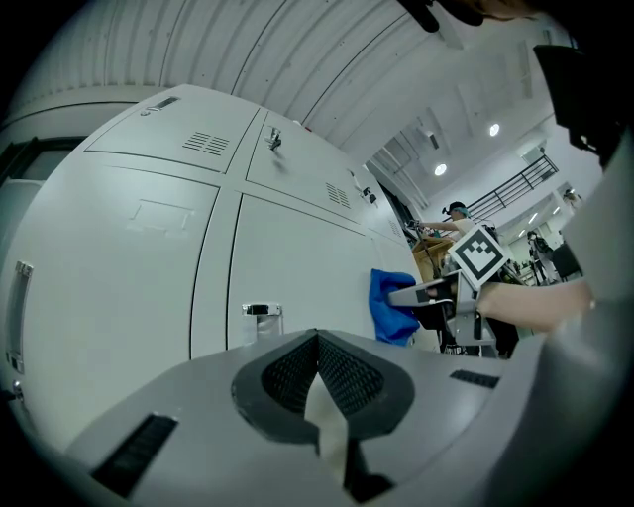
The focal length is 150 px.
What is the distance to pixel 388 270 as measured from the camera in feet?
1.092

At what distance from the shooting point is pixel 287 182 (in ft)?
0.840

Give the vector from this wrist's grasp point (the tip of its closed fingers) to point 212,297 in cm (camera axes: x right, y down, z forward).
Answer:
(-10.3, -1.4, 0.8)

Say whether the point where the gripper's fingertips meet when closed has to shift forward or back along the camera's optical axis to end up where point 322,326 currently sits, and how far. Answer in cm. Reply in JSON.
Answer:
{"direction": "forward", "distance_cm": 6.1}

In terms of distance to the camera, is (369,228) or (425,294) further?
(369,228)

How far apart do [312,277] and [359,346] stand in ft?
0.402

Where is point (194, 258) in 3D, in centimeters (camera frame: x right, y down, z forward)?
(-11.8, 0.5, 12.1)

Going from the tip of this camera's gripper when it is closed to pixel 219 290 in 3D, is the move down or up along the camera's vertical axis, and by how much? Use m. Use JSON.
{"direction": "up", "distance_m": 0.019}

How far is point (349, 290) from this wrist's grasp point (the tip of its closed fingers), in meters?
0.123

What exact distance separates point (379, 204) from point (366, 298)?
425 mm

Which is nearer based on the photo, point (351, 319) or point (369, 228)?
point (351, 319)

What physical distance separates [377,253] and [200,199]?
1.135 ft

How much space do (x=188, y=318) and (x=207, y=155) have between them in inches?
9.02

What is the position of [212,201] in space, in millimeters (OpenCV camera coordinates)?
(-127, -65, 156)

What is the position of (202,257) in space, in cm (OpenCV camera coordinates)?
(-11.2, 0.4, 12.6)

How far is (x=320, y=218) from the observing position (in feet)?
0.867

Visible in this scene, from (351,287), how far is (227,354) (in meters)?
0.196

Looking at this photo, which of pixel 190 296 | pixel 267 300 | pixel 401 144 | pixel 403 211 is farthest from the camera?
pixel 403 211

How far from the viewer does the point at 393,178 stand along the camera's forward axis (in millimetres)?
4536

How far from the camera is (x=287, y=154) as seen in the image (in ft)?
0.994

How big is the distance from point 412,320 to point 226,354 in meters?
0.246

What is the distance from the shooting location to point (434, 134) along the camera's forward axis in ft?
9.882

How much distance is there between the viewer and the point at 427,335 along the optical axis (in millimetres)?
329

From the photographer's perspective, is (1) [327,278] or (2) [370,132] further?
(2) [370,132]

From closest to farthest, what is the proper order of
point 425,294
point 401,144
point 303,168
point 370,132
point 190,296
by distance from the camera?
point 190,296 → point 425,294 → point 303,168 → point 370,132 → point 401,144

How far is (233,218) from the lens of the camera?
0.164 meters

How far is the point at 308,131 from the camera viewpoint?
0.478 m
